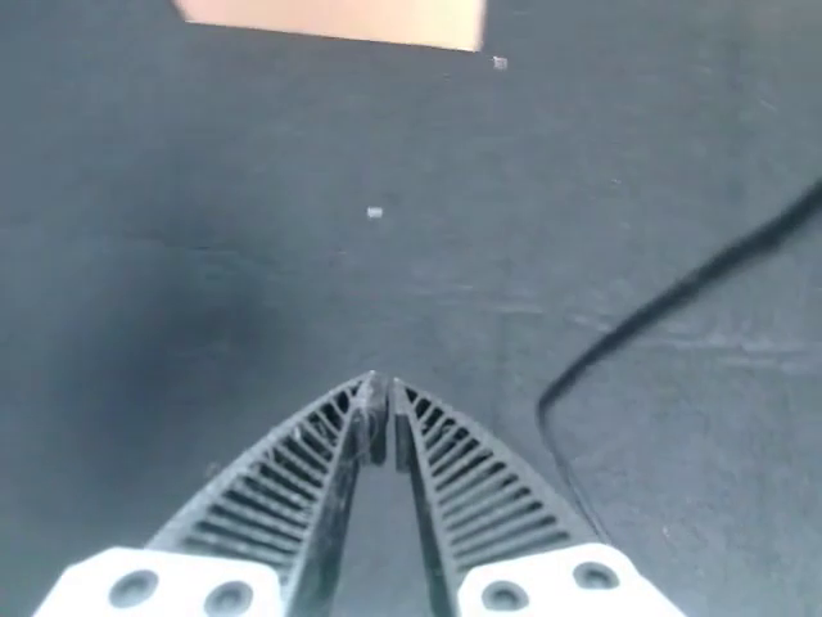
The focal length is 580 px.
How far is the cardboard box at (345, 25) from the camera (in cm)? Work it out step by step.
True span ≈ 14.4 cm
Edges: (233, 25), (482, 25)
Span in the image = 482 − 233 = 249 px
Depth = focal length × true span ÷ span in the image = 580 × 14.4 ÷ 249 = 33.5 cm
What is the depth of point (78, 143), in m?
0.319
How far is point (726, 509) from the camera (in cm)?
23.5
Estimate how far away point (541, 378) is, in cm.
25.6
